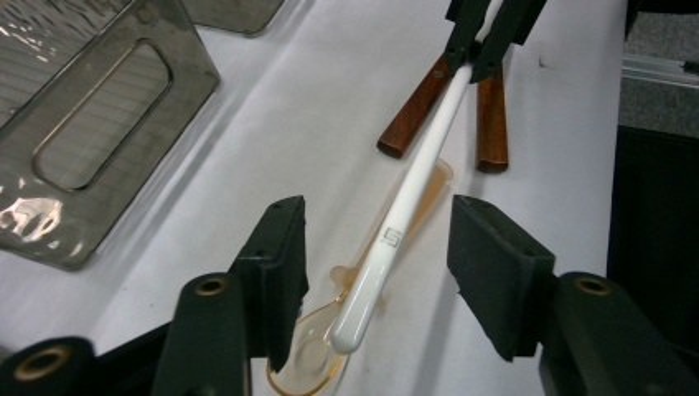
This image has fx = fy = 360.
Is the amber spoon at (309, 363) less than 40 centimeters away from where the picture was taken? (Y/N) Y
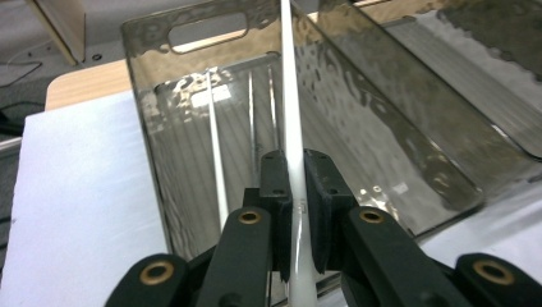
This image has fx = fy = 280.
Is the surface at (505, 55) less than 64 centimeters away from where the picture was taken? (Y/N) Y
